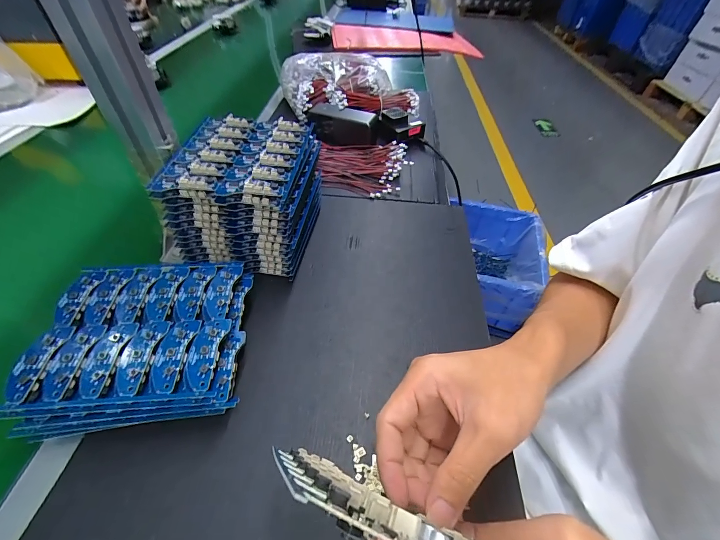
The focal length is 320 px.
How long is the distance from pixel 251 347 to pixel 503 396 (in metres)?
0.241

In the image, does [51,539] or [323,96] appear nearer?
[51,539]

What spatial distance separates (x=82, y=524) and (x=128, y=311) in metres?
0.159

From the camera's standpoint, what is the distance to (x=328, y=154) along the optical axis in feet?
1.826

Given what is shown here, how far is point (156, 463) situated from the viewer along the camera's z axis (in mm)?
263

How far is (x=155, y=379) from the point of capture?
0.823ft

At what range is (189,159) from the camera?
1.130 feet

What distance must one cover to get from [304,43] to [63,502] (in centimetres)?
114.1

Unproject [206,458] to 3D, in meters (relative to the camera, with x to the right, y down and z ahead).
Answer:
(-0.126, 0.155, 0.264)

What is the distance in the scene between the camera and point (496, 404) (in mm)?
183

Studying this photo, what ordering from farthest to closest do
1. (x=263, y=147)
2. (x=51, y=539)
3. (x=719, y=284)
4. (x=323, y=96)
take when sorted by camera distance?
1. (x=323, y=96)
2. (x=263, y=147)
3. (x=51, y=539)
4. (x=719, y=284)

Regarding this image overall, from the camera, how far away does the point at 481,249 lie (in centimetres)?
139.6

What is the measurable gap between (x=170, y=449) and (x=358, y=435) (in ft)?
0.520

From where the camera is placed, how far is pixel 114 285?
0.305m

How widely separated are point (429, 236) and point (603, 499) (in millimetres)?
340

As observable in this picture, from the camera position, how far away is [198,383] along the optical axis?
9.81 inches

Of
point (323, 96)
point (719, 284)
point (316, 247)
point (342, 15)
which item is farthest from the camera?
point (342, 15)

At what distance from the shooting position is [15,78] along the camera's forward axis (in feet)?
2.223

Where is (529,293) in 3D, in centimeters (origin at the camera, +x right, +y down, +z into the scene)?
(52.7, 7.2, 99.5)

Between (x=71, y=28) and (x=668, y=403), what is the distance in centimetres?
55.1

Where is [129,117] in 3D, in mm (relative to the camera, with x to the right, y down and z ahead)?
(-224, -148, 312)

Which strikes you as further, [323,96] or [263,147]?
[323,96]

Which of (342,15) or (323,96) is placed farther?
(342,15)
